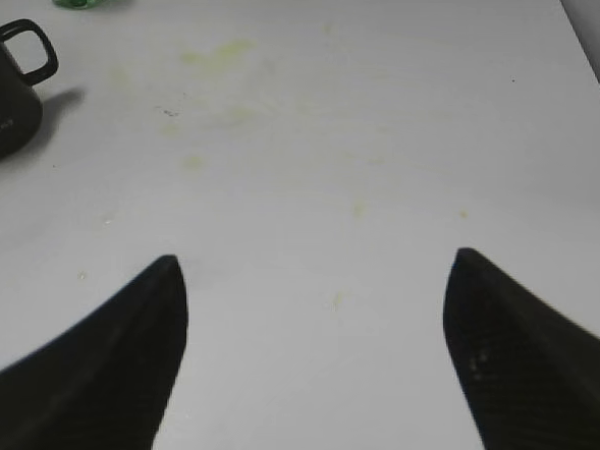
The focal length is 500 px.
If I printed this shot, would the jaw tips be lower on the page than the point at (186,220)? Yes
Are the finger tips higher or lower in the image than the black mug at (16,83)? Lower
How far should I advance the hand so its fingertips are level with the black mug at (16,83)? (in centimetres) 29.3 centimetres
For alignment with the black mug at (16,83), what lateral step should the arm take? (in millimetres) Left: 227 millimetres
